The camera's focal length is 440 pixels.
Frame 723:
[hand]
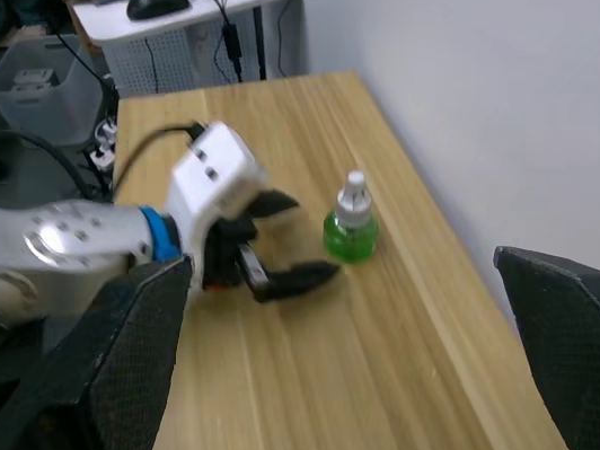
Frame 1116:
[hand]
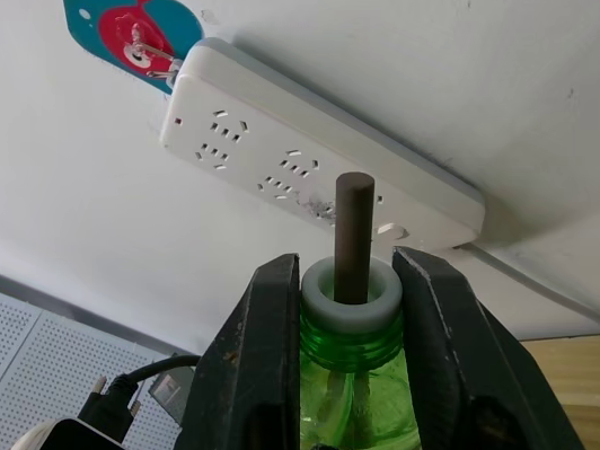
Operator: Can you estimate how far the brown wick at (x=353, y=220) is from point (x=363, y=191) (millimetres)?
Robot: Roughly 6 millimetres
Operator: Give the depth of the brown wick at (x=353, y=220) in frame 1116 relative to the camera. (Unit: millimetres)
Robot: Roughly 81 millimetres
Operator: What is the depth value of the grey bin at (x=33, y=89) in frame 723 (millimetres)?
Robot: Roughly 1233 millimetres
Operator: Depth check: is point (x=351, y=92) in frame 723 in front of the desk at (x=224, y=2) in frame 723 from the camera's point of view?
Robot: Yes
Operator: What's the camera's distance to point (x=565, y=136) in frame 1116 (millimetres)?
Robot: Roughly 178 millimetres
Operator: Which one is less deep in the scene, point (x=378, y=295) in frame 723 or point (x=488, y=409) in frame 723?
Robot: Point (x=488, y=409) in frame 723
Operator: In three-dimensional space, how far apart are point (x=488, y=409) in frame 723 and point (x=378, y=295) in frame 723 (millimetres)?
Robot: Roughly 113 millimetres
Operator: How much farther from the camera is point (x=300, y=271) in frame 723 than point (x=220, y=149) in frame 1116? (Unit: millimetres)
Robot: 114 millimetres
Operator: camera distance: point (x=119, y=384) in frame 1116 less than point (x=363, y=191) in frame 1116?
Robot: No
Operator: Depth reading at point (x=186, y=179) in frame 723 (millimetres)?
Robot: Roughly 298 millimetres
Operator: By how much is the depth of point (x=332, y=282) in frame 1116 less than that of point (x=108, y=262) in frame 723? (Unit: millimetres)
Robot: 169 millimetres
